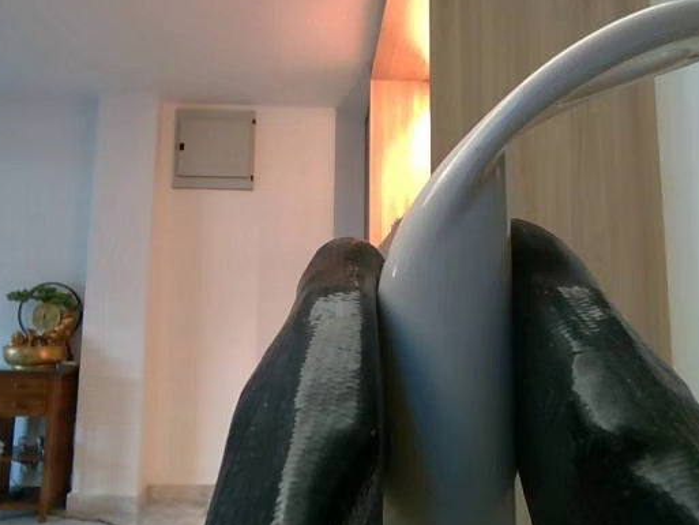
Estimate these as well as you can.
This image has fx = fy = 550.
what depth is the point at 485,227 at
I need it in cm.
7.5 centimetres

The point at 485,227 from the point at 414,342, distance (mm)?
19 millimetres

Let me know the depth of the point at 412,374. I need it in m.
0.073 metres

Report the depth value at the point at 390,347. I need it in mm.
74 millimetres

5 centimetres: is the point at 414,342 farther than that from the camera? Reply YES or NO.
YES

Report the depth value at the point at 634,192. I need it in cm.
91.5 centimetres

